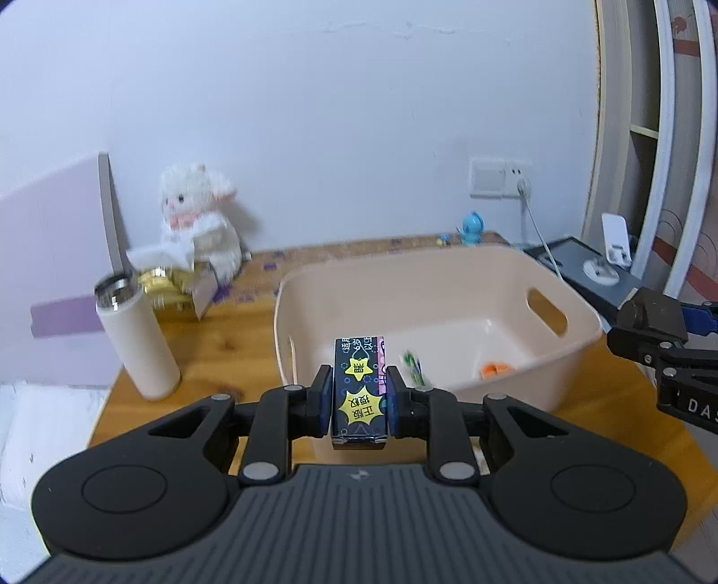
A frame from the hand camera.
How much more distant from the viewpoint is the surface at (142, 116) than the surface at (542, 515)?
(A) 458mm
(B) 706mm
(A) 458mm

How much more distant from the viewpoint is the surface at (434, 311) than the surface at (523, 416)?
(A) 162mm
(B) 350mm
(B) 350mm

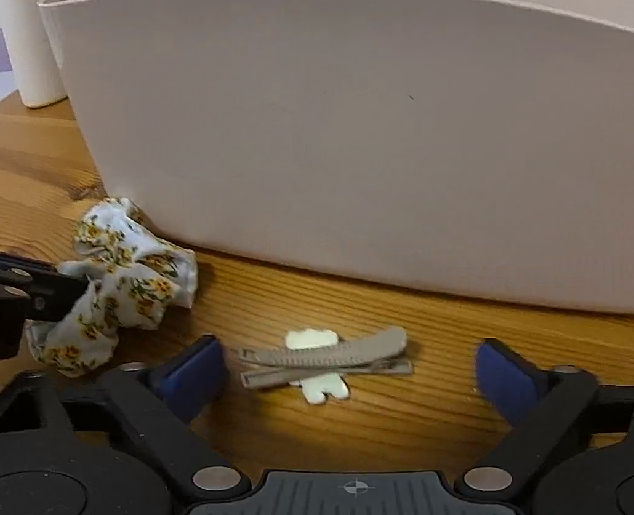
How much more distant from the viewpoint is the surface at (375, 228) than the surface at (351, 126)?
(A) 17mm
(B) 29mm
(B) 29mm

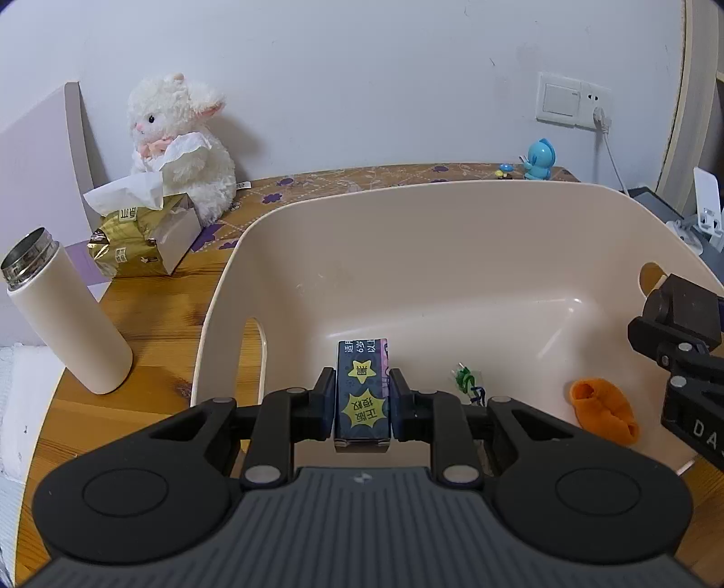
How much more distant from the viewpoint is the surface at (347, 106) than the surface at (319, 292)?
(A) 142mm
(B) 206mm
(B) 206mm

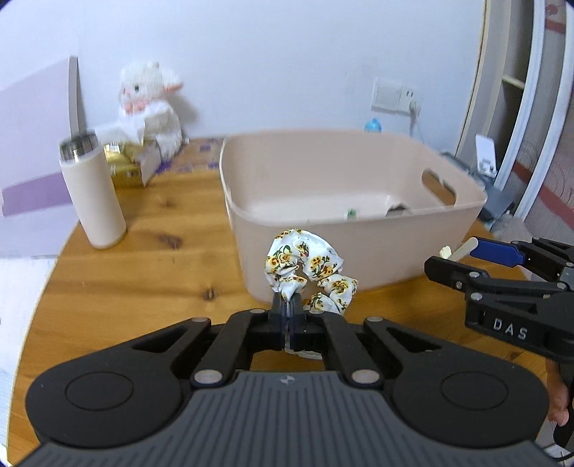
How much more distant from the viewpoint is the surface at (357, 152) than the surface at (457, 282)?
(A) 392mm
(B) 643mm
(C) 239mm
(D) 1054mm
(C) 239mm

